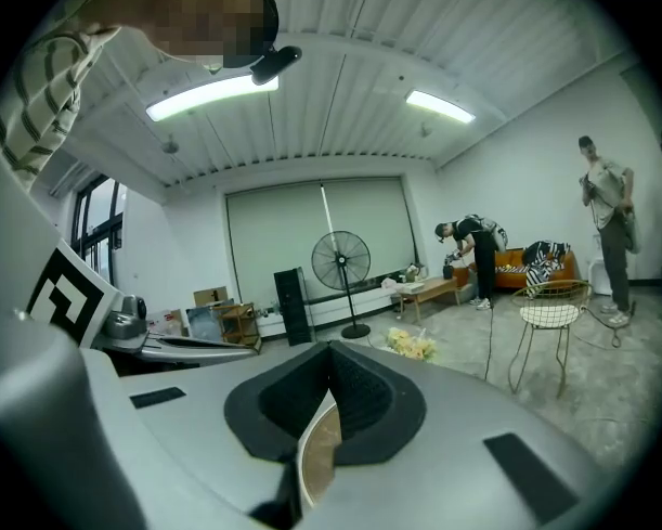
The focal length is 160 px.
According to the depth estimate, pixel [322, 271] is seven feet from the camera.
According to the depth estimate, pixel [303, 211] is nine feet from the camera.
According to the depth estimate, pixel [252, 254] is eight feet from the camera.
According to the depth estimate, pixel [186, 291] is seven feet from the camera.
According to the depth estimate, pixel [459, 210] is nine feet from the camera.
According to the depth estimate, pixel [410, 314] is eight feet from the camera.
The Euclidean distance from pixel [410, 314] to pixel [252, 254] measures nine feet.
